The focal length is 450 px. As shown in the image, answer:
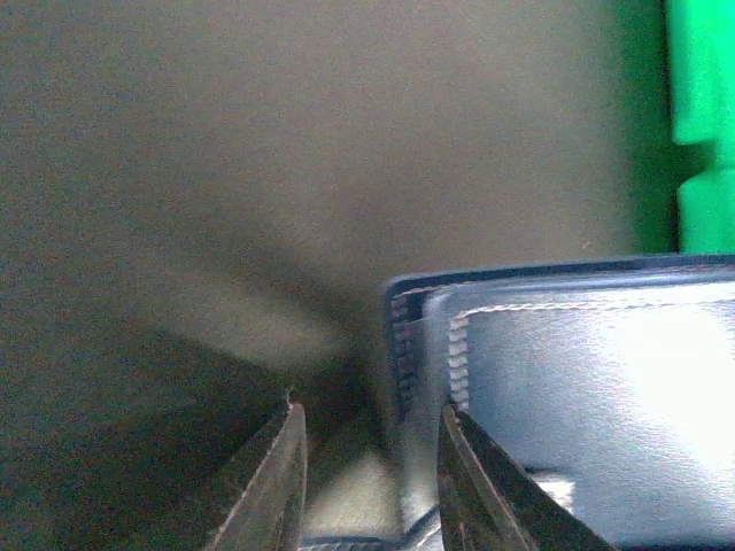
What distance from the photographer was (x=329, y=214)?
0.330ft

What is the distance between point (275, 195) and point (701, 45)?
20.6 cm

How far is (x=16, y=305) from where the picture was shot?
68 mm

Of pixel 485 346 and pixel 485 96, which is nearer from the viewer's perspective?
pixel 485 346

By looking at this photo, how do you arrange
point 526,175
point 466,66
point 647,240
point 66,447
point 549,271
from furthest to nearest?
point 647,240, point 526,175, point 466,66, point 549,271, point 66,447

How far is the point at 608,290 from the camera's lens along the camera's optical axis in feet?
0.298

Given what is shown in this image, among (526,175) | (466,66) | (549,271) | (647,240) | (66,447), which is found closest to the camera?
(66,447)

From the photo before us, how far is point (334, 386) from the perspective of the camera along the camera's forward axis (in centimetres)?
10.4

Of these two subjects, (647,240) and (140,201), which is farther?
(647,240)

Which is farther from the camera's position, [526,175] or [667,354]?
[526,175]

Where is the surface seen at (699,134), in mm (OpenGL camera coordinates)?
(149, 65, -200)

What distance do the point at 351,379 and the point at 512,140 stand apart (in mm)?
89

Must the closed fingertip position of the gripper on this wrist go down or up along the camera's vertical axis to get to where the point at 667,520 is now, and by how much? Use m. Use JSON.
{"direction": "down", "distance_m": 0.023}

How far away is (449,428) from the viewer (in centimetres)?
8.3

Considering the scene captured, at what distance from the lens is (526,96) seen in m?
0.143

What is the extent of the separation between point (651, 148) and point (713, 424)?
14.8cm

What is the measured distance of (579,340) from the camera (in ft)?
0.313

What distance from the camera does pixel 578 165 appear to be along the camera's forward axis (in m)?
0.165

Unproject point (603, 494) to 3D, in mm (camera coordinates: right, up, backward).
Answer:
(55, -51, -105)

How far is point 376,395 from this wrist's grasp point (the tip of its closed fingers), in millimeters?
17

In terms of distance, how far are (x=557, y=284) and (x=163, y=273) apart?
0.248ft

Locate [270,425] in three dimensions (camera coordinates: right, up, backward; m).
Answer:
(-0.018, -0.027, -0.082)

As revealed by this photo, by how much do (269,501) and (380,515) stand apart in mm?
58

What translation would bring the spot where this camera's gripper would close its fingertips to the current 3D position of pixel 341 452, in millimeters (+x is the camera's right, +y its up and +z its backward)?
(-7, -8, -11)

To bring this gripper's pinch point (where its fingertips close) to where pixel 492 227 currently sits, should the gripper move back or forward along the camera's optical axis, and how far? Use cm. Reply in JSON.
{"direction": "forward", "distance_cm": 4.1}

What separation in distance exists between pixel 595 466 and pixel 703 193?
0.168 meters

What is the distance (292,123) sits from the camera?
0.094m
